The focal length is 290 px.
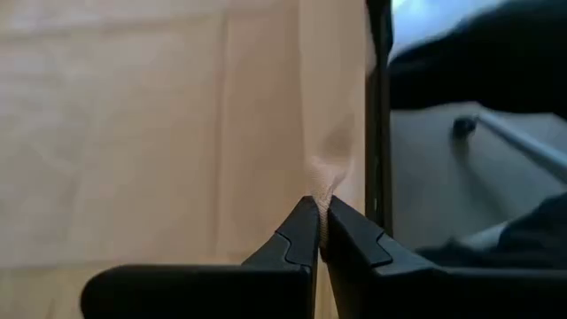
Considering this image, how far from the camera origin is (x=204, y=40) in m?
0.277

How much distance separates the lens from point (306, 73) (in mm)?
258

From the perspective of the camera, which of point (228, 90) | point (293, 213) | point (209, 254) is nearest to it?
point (293, 213)

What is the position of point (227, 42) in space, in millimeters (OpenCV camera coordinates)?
(-57, -115, 275)

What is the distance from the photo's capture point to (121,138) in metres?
0.248

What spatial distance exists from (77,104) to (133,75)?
0.186ft

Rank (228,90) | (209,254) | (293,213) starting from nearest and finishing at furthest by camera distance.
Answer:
1. (293,213)
2. (209,254)
3. (228,90)

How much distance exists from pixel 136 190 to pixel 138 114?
70 millimetres

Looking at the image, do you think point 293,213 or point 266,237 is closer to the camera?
point 293,213

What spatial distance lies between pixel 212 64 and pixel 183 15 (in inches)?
2.80

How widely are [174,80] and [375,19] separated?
0.199 meters

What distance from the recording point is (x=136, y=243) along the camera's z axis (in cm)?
21.9

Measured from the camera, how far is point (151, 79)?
0.874ft

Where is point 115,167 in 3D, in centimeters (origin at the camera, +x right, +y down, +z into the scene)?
(-14.4, 0.5, 24.0)

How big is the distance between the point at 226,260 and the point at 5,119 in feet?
0.816

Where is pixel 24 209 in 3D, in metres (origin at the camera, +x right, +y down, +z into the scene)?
(-0.215, 0.039, 0.234)

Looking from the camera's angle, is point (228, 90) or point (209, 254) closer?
point (209, 254)

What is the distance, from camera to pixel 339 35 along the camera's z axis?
0.886 feet

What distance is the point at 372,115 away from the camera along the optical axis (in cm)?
24.3

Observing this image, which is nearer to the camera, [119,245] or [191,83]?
[119,245]

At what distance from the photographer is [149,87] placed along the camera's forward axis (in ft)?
0.866

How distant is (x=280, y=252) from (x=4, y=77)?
36.3cm

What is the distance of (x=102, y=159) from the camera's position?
243mm
